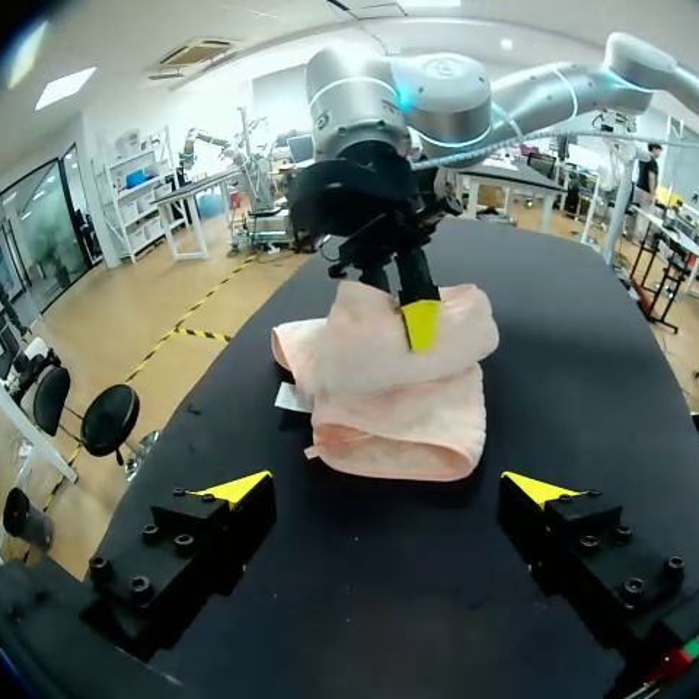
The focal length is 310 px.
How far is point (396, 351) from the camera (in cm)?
24.0
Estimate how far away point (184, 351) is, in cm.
156.1
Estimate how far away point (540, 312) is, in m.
0.442
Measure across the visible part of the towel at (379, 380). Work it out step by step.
Physical size ≈ 17.9 cm
Endpoints: (295, 378), (481, 383)
Size in pixels = √((481 - 295)² + (383 - 378)²) = 186 px
